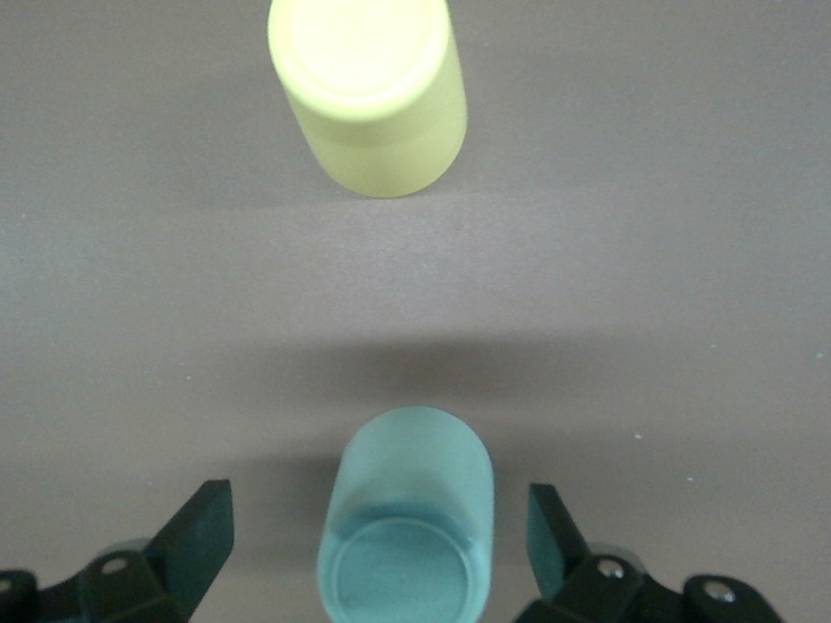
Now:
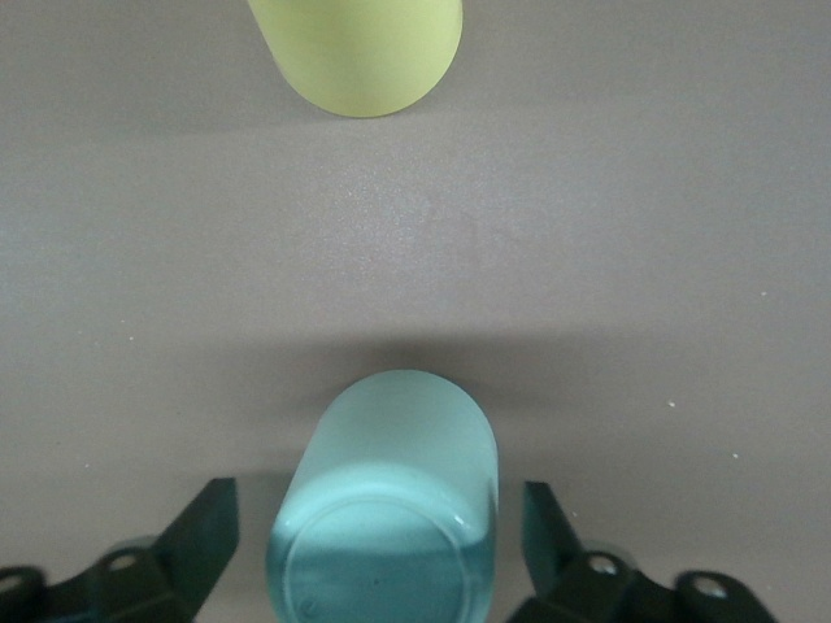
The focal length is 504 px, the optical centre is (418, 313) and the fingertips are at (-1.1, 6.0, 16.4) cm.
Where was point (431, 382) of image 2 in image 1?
[441, 418]
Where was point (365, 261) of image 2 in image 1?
[383, 303]
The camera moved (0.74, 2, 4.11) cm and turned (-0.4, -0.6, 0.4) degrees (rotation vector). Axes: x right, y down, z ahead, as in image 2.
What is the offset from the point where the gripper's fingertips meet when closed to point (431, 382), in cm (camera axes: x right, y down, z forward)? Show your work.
Match in image 1: (441, 418)
Lens distortion: small
Corrected for the turn = (441, 418) rotated by (0.4, 0.6, -0.4) degrees = (447, 414)
Shift in y = 414 - 382 = 32 px
Pixels from centre = 414 - 313 = 101 px
Depth = (focal length × move down - pixels from centre × move ahead) / shift = (504 × 2 - 101 × 4.11) / 32 = (1008 - 415.11) / 32 = 592.89 / 32 = 18.5 cm
Right of the camera = (x - centre x) × depth / focal length = (431 - 418) × 18.5 / 504 = 0.5 cm
Down from the camera = (y - centre y) × depth / focal length = (382 - 313) × 18.5 / 504 = 2.5 cm
From the fingertips = (right, down, depth) - fingertips = (0.5, 2.5, 18.5) - (-1.1, 6.0, 16.4) = (1.6, -3.5, 2.1) cm
Between the fingers? no
